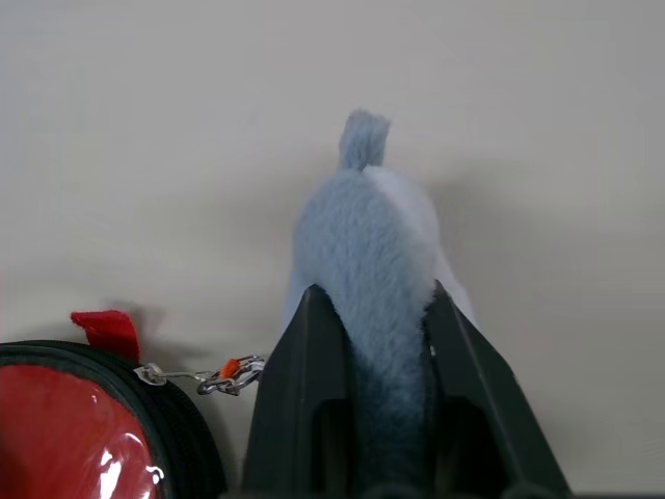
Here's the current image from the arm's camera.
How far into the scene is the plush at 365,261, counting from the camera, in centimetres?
About 7.2 cm.
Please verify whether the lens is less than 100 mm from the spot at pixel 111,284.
Nope.
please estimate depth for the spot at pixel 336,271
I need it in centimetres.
About 7.4 cm.
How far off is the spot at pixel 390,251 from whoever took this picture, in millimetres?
About 73 mm.
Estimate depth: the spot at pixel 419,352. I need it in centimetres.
About 6.6 cm.
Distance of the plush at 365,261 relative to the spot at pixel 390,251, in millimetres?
About 5 mm.
